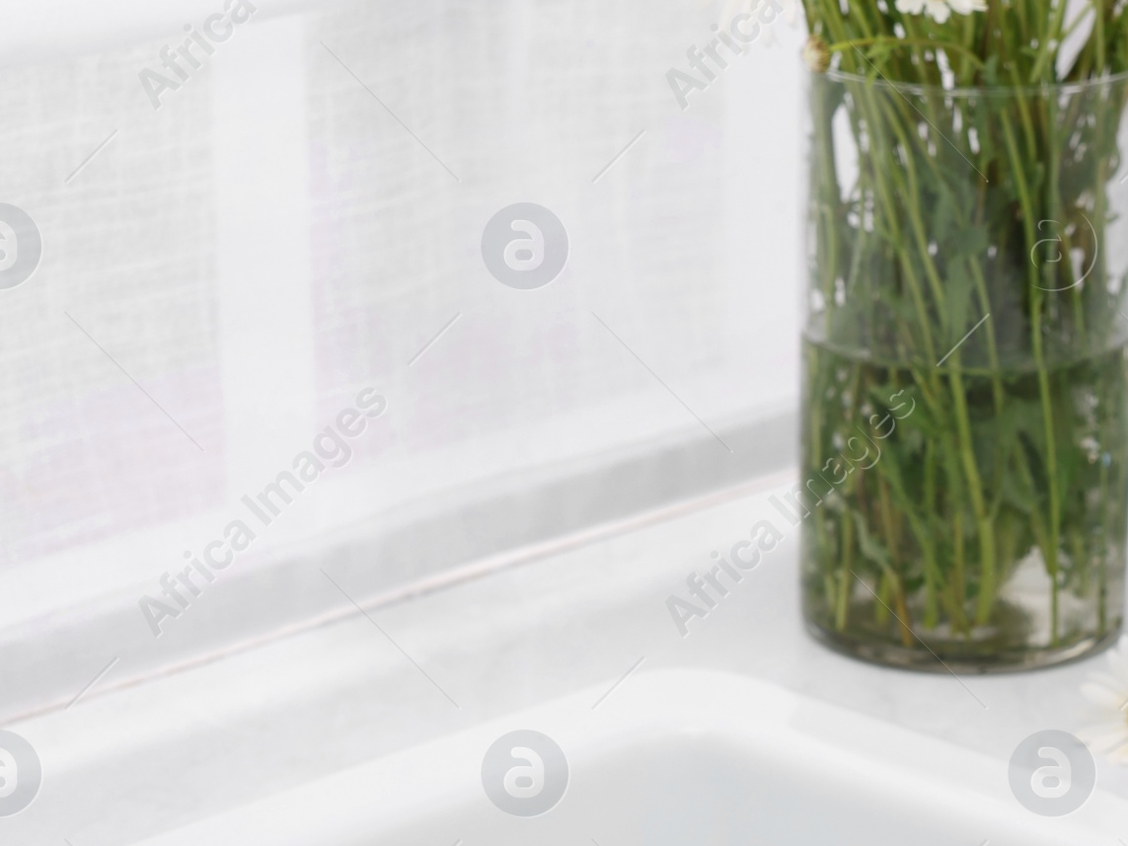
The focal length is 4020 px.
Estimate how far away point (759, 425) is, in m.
1.528
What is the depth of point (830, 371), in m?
1.304
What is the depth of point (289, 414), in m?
1.341
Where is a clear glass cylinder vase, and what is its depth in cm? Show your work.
Position in the image: (966, 369)
Edge pixels: (957, 668), (976, 90)
Apparent size = sqrt((976 - 957)^2 + (668 - 90)^2) = 578 px
True size: about 18.5 cm
Depth = focal length * true size / apparent size = 4020 * 18.5 / 578 = 128.7 cm
